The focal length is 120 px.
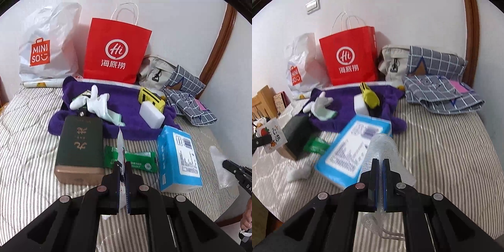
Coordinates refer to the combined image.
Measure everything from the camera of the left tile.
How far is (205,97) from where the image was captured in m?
0.678

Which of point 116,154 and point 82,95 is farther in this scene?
point 82,95

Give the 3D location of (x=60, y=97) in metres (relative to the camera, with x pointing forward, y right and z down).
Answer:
(0.351, -0.219, -0.100)

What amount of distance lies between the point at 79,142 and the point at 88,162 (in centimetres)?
4.0

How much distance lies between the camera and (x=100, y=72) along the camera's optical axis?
44.7cm

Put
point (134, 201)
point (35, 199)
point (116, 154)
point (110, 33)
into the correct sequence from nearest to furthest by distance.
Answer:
point (134, 201) → point (35, 199) → point (116, 154) → point (110, 33)

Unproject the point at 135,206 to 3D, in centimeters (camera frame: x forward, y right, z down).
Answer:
(5.9, 0.6, 4.7)

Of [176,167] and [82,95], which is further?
[82,95]

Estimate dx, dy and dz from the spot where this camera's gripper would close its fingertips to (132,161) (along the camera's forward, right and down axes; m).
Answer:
(0.133, 0.019, 0.036)

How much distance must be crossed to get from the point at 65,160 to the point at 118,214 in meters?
0.139

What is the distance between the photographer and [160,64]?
47.3 cm

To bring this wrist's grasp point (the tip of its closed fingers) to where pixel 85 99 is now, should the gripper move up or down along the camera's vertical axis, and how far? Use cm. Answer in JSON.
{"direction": "up", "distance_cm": 11.6}

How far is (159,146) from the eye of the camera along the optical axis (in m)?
0.304

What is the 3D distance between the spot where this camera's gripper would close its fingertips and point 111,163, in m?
0.124

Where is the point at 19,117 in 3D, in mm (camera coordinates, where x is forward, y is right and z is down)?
(247, -312, -34)

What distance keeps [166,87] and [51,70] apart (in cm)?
49.3

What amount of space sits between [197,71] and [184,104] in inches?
17.44

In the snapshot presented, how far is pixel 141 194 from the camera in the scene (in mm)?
66

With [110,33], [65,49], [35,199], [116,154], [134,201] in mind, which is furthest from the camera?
[110,33]

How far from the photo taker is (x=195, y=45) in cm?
50.2

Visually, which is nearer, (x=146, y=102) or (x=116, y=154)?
(x=116, y=154)

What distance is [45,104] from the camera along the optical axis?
1.019 feet

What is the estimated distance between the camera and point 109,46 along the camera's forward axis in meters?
0.375

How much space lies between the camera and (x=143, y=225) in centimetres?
16.7

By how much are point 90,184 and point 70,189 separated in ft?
0.136

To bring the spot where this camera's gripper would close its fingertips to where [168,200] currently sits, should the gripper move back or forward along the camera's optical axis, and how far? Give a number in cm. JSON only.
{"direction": "back", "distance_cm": 6.6}

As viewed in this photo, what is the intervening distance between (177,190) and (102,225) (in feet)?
0.567
